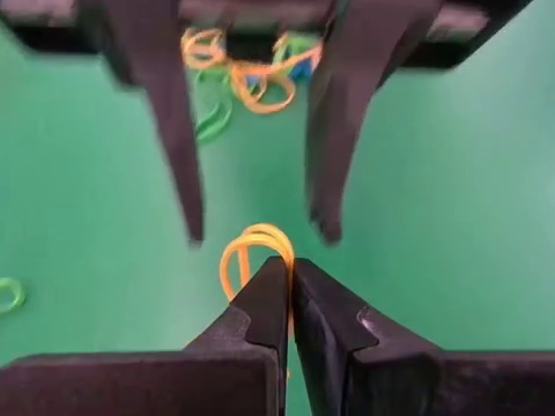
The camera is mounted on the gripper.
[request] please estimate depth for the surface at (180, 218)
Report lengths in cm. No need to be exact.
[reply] 27 cm
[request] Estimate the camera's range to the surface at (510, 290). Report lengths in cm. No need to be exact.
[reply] 24 cm
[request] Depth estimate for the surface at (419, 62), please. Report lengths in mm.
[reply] 165 mm
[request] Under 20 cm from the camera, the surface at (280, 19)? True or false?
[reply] true
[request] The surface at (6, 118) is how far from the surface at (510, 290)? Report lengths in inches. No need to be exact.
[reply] 16 in
